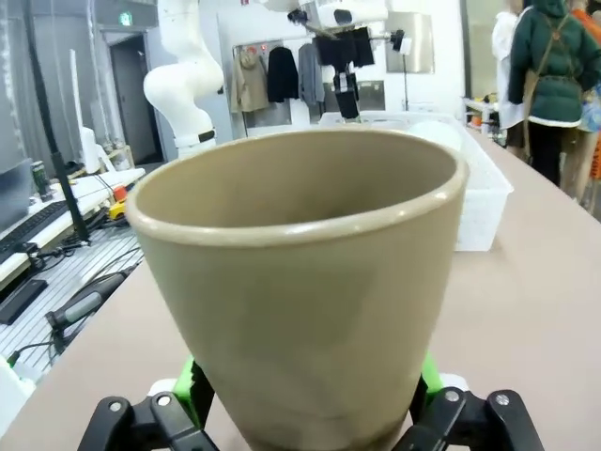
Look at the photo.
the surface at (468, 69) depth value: 325 cm
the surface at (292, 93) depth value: 364 cm
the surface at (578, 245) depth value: 30 cm
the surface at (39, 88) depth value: 45 cm
